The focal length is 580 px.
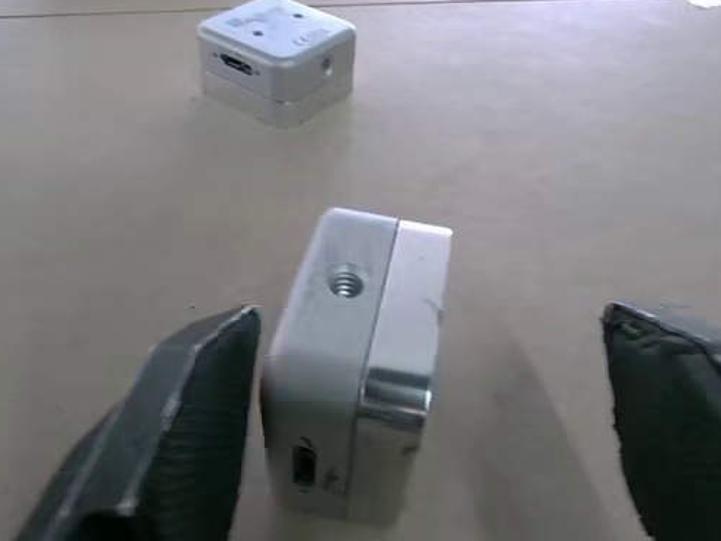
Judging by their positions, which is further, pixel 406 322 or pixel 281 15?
pixel 281 15

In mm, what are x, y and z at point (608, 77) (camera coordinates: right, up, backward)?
(108, 84, -249)

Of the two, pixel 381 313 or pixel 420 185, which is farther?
pixel 420 185

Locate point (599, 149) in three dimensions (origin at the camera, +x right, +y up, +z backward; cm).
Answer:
(8.4, 4.3, -20.1)

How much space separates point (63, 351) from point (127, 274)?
0.025m

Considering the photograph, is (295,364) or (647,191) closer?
(295,364)

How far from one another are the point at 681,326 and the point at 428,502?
0.172 ft

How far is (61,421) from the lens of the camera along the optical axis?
108 millimetres

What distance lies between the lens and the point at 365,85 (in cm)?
22.5

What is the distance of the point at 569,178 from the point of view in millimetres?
185

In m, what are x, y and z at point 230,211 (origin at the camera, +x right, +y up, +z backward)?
(-0.036, 0.016, -0.160)

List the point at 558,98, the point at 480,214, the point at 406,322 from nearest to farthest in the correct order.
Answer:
the point at 406,322 < the point at 480,214 < the point at 558,98

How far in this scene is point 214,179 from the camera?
0.171 metres

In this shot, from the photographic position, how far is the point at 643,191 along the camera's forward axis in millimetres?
182

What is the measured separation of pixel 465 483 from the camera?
104mm

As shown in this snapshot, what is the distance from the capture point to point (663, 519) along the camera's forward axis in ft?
0.243

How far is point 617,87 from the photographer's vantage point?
0.792ft

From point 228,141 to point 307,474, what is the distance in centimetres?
12.6

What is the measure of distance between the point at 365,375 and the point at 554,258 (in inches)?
3.52

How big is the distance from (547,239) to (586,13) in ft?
0.691

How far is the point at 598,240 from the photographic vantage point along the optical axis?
16.0 centimetres

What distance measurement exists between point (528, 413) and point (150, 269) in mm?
93

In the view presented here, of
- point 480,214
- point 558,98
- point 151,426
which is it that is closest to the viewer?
point 151,426
